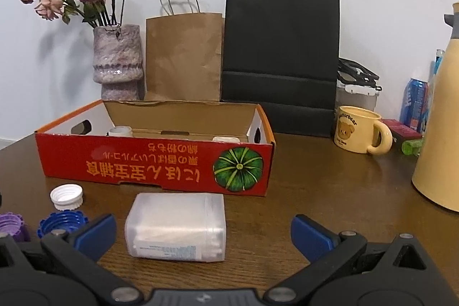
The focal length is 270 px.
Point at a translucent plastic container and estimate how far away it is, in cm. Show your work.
Position in the image: (177, 225)
Opposite edges: (124, 226), (226, 228)
Apparent span = √((226 - 124)² + (228 - 226)²) = 102 px
True span ≈ 8.2 cm
Depth = focal length · true span / apparent span = 270 · 8.2 / 102 = 21.7 cm
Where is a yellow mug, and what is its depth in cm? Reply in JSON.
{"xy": [360, 134], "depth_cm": 45.1}
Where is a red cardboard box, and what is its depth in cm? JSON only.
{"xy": [154, 165], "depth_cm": 31.7}
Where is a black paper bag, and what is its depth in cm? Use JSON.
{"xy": [279, 59], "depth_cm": 52.0}
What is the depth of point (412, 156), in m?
0.46
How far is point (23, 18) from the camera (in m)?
0.71
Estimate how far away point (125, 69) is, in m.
0.60
